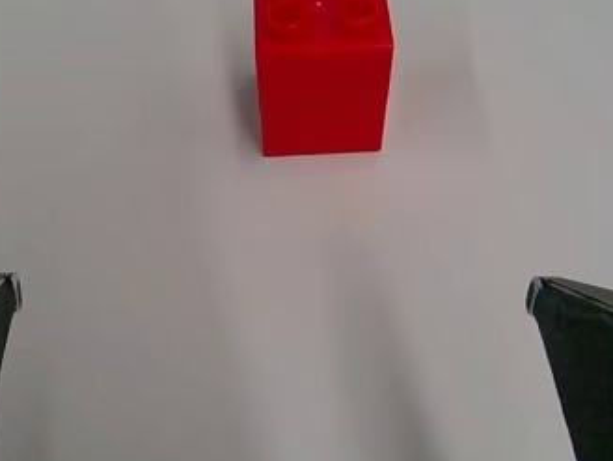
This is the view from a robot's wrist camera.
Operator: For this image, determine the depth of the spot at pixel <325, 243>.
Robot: 17.7cm
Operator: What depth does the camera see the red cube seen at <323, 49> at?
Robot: 16.4cm
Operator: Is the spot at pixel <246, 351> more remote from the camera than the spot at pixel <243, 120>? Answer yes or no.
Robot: no
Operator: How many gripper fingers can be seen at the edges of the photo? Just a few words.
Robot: Two gripper fingers
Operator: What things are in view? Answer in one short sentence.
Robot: A red toy block with studs on top sits on a pale surface, with two dark gripper fingers at the edges.
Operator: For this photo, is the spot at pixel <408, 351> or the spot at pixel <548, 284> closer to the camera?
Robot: the spot at pixel <548, 284>
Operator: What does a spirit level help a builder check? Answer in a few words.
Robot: Whether a surface is level
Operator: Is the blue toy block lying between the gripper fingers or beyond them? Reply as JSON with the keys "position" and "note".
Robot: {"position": "beyond the fingers", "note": "The toy block is red, not blue."}
